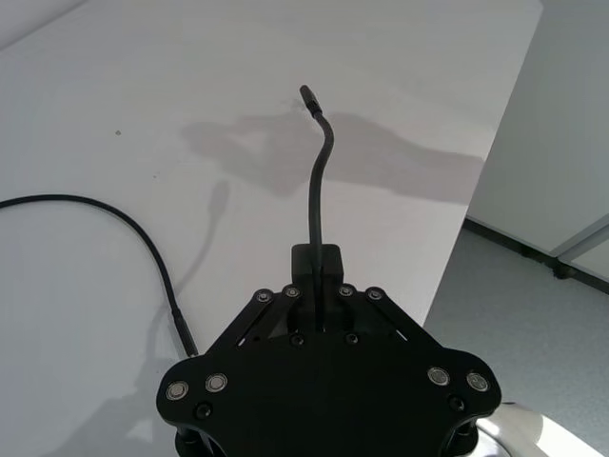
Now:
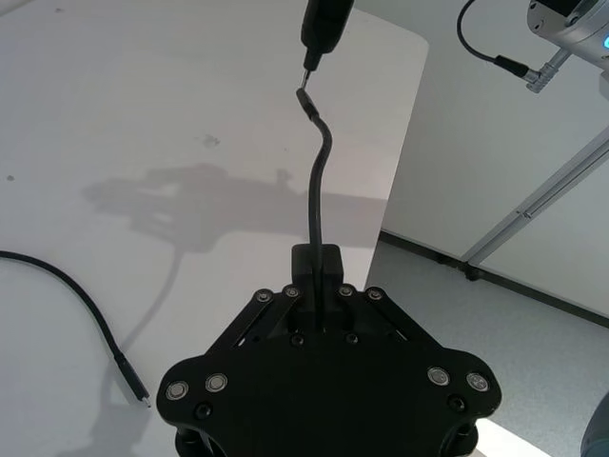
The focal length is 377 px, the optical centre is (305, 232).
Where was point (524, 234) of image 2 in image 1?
out of view
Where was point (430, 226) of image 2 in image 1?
[517, 214]
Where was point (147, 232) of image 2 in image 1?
[215, 191]
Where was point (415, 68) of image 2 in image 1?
[521, 28]
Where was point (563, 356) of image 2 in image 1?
out of view
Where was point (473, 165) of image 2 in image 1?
[578, 147]
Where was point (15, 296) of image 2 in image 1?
[93, 241]
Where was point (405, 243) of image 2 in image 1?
[486, 231]
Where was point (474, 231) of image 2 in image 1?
[570, 224]
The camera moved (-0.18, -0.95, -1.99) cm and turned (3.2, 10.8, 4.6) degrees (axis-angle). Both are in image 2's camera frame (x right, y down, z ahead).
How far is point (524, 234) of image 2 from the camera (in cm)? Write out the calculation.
In image 1: out of view, so can't triangulate
Depth by eye ~ 120.9 cm
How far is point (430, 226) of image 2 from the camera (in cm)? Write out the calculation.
In image 1: (517, 214)
Lens distortion: small
With the camera's turn undone = (517, 214) rotated by (-3.2, -10.8, -4.6) degrees = (430, 223)
Parallax in y = 223 - 226 = -3 px, too small to triangulate
Depth by eye ~ 131.3 cm
